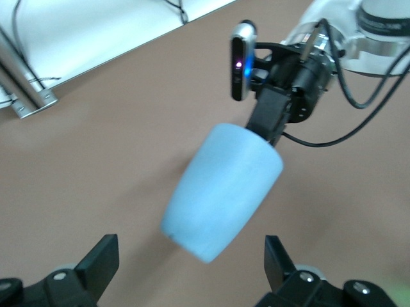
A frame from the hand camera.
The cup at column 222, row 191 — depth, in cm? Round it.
Along the camera's viewing axis, the cup at column 222, row 191 is 21 centimeters out.

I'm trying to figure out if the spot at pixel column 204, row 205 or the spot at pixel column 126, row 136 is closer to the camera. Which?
Between the spot at pixel column 126, row 136 and the spot at pixel column 204, row 205, the nearer to the camera turns out to be the spot at pixel column 204, row 205.

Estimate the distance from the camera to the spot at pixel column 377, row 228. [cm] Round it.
The spot at pixel column 377, row 228 has a depth from the camera of 66 centimeters.

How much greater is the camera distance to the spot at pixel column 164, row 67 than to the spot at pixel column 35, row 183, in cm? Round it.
The difference in camera distance, the spot at pixel column 164, row 67 minus the spot at pixel column 35, row 183, is 15 centimeters.

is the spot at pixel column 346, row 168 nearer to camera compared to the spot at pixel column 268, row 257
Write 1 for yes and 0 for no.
0

